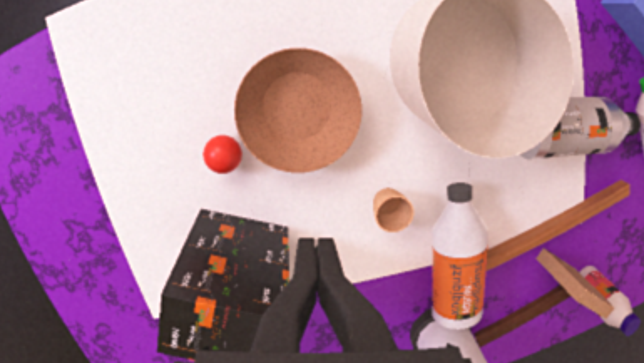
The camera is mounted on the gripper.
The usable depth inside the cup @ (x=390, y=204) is 4cm.
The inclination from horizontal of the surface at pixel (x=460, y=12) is 0 deg.
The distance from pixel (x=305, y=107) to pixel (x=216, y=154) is 11cm.
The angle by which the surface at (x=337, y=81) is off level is 51 deg.
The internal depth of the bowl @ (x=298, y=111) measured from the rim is 3cm.
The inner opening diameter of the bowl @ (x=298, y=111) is 13cm.
